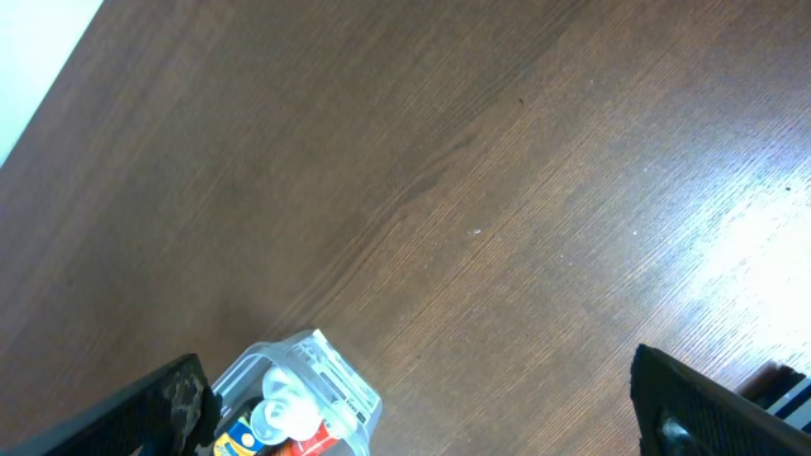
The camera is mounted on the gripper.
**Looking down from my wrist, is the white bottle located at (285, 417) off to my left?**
yep

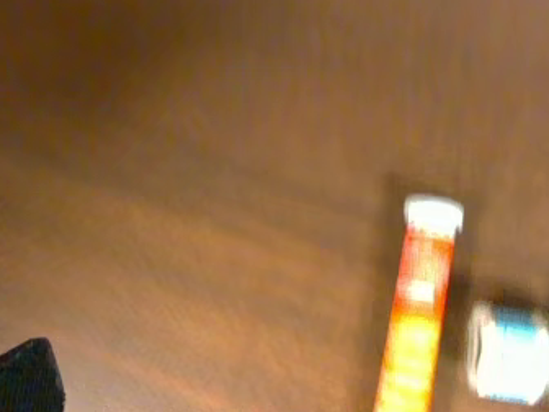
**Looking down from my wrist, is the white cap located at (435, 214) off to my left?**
nope

